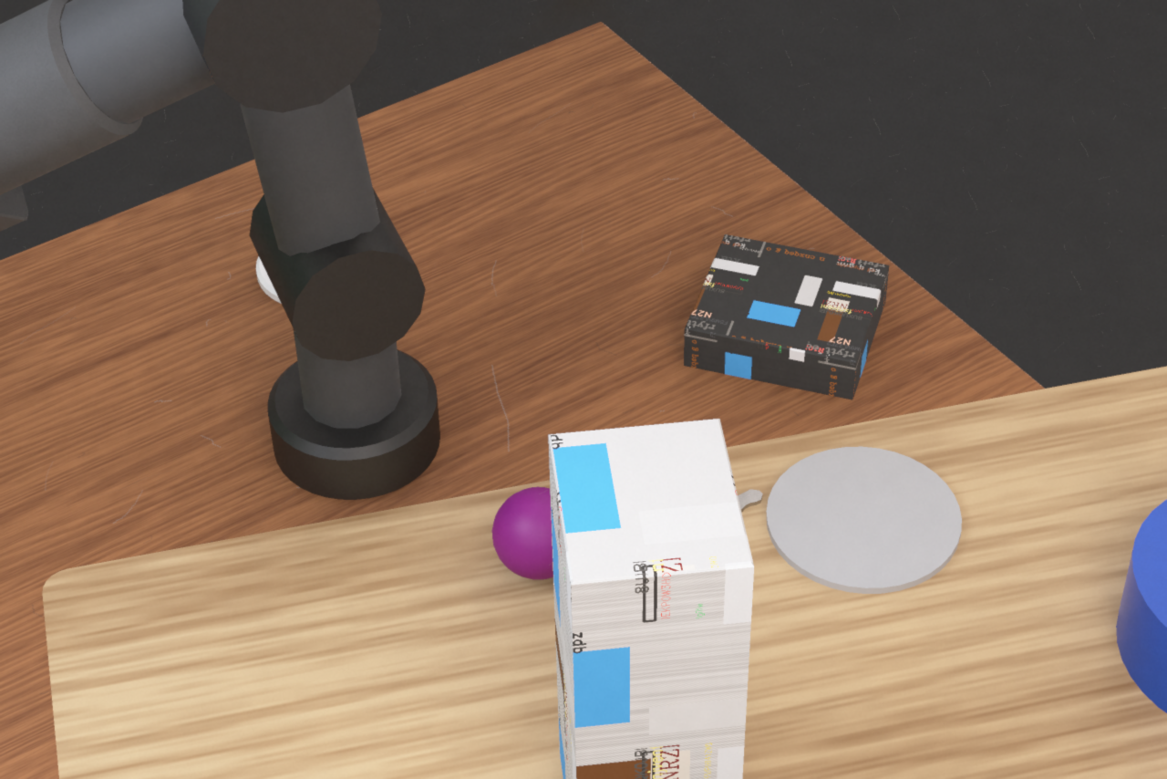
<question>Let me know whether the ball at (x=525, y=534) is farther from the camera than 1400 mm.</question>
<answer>No.</answer>
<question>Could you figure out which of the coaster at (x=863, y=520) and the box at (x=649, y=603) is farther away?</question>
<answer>Looking at the coaster at (x=863, y=520) and the box at (x=649, y=603), the one further back is the coaster.</answer>
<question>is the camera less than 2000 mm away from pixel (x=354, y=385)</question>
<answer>Yes.</answer>
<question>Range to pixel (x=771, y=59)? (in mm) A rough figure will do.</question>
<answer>The camera sees pixel (x=771, y=59) at a depth of 2869 mm.</answer>
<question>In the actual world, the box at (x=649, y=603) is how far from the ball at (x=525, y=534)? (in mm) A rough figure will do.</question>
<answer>The distance from the box at (x=649, y=603) to the ball at (x=525, y=534) is 227 mm.</answer>
